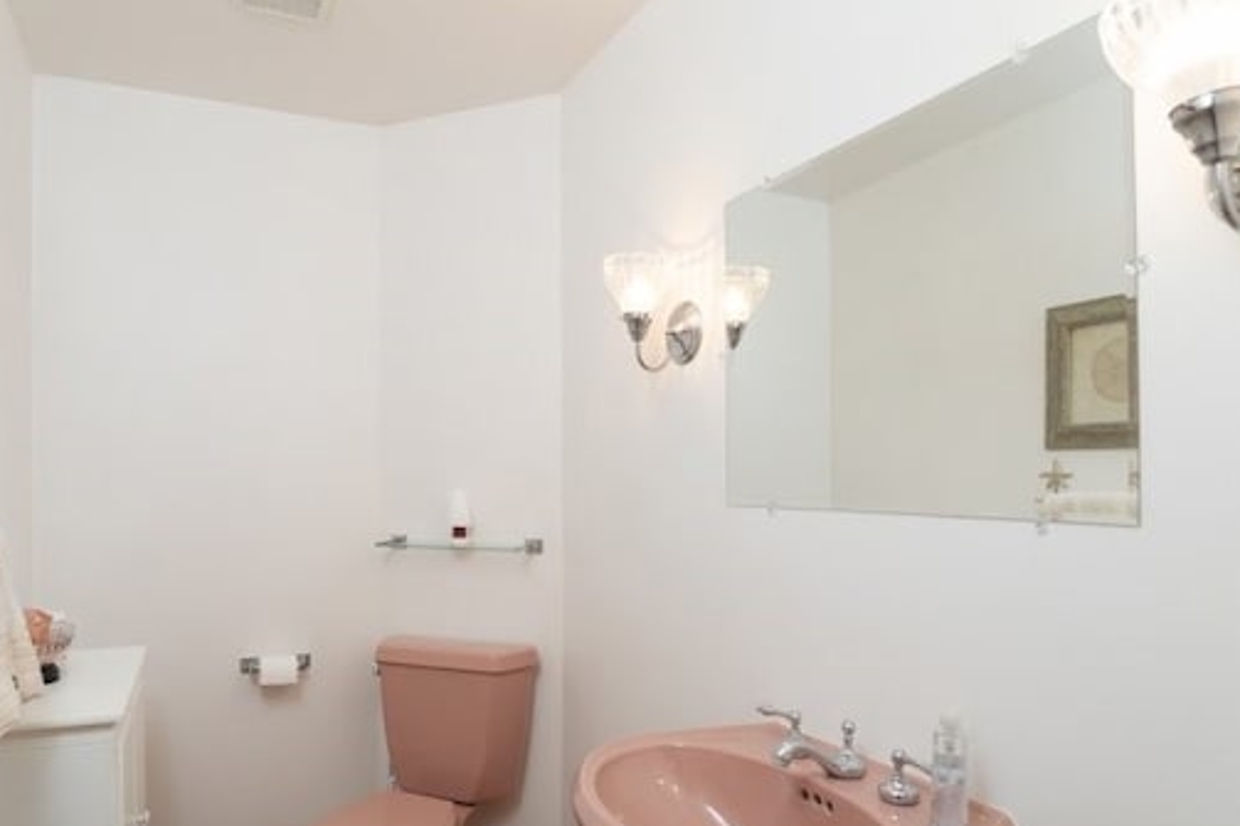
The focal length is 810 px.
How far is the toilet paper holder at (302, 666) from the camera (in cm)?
249.4
